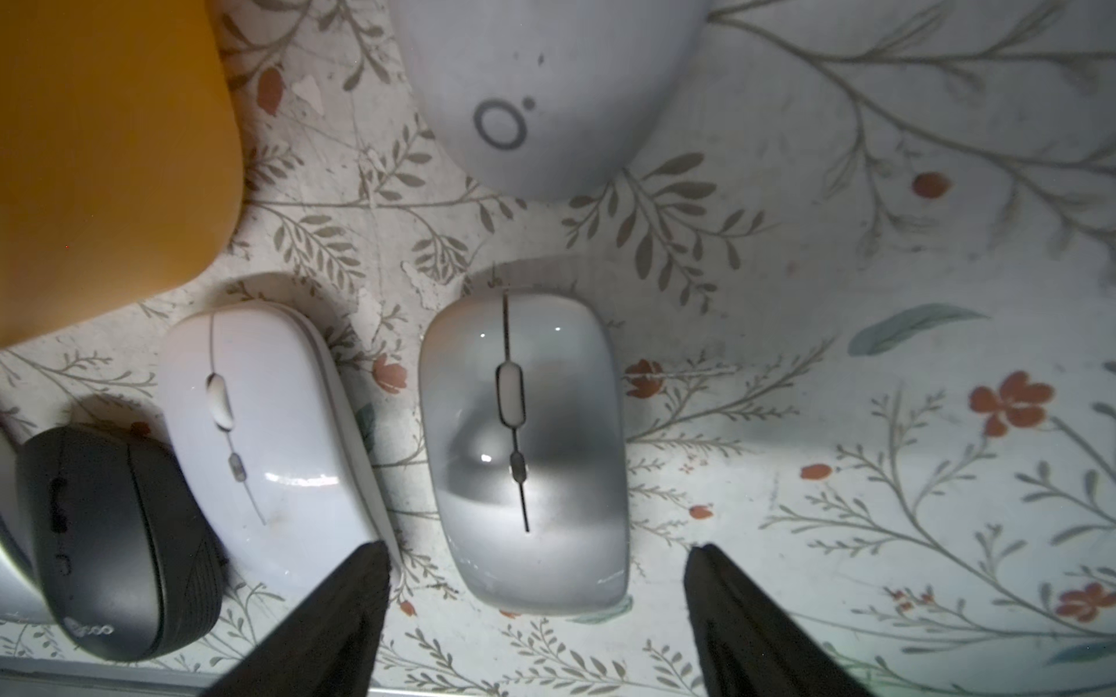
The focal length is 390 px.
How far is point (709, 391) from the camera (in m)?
0.121
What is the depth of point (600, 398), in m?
0.107
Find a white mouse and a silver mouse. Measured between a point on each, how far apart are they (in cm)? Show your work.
White mouse: at (261, 422), depth ≈ 11.6 cm
Silver mouse: at (517, 366), depth ≈ 10.5 cm
Offset in the image plane ≈ 7.8 cm
Depth offset = 11.6 - 10.5 = 1.1 cm
Total distance = sqrt(offset in the image plane^2 + depth offset^2) = sqrt(7.8^2 + 1.1^2) = 7.9 cm
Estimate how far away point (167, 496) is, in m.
0.149
